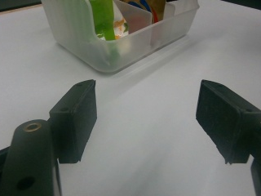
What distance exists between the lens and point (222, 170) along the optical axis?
0.489ft

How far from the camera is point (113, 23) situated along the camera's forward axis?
20.9cm

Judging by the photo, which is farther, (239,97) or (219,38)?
(219,38)

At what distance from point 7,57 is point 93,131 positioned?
177 mm

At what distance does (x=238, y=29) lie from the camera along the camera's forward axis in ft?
1.287

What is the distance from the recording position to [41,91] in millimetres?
205

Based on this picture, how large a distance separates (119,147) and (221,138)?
9.7 cm

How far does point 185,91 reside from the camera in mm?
221

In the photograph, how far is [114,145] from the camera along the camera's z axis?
161 mm

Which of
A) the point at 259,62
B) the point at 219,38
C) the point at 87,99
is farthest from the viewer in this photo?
the point at 219,38

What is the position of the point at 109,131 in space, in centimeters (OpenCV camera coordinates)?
(-2.0, 3.2, 17.2)

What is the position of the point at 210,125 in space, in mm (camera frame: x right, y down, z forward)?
(42, 14, 91)

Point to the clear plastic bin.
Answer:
(125, 45)

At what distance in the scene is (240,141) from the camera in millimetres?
73

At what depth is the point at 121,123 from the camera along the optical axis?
0.180 metres

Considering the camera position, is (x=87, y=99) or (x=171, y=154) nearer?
(x=87, y=99)

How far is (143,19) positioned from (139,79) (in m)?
0.093

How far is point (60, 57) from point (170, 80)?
0.159 metres
